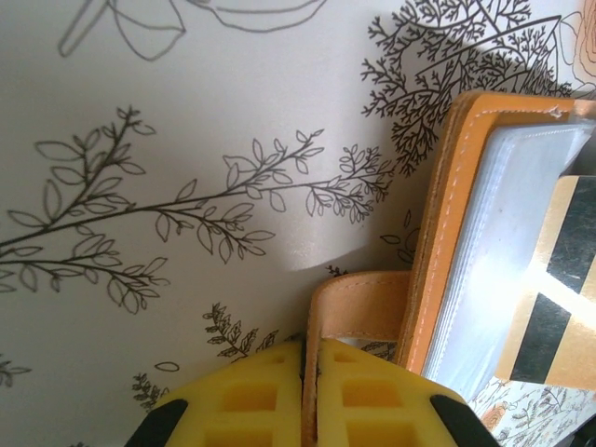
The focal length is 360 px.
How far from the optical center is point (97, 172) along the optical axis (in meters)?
0.053

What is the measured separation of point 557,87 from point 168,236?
0.114 meters

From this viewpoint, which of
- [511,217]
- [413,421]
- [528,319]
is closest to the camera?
[413,421]

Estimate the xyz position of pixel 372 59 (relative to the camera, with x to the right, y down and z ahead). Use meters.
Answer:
(0.014, -0.032, 0.070)

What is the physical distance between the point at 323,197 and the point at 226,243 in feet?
0.073

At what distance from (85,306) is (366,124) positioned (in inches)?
2.46

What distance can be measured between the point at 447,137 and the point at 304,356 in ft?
0.175

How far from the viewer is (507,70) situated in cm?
9.0

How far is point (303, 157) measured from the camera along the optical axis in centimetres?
7.1

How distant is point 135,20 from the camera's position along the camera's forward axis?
0.048m

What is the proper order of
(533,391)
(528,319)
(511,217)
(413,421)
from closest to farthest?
1. (413,421)
2. (511,217)
3. (528,319)
4. (533,391)

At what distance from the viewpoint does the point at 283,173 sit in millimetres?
70

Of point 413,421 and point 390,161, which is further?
point 390,161

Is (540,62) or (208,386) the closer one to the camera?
(208,386)

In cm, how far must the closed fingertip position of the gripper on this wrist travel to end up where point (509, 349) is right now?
6.9

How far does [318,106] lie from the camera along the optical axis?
68 millimetres

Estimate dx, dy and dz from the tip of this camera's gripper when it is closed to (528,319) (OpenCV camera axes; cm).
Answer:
(6.8, -0.5, 1.7)

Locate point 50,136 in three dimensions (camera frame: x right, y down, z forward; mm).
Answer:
(-34, -12, 49)

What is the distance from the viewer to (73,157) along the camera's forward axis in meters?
0.051

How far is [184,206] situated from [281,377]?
0.124ft

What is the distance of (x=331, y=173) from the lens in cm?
7.6

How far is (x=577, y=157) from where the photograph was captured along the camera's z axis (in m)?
0.092

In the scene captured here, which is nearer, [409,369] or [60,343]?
[60,343]

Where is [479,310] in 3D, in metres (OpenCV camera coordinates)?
(0.044, 0.022, 0.090)

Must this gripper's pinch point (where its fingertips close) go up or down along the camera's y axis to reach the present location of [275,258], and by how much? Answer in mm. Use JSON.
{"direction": "up", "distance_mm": 27}

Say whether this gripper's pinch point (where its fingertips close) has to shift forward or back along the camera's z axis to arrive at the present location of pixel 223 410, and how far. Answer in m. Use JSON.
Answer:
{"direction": "back", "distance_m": 0.029}
